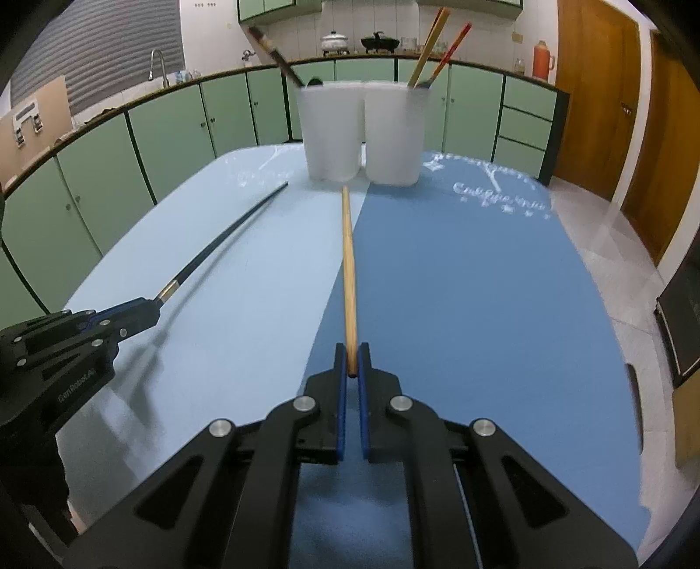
Prompt: Tell me the distance from the viewpoint to point <394, 450>. Report lengths in cm.
Response: 6.4 cm

Prompt: Camera distance of point <301, 423>, in cm?
Response: 7.1 cm

Prompt: Point <436, 361> is how far from the camera, in cm?
Response: 14.8 cm

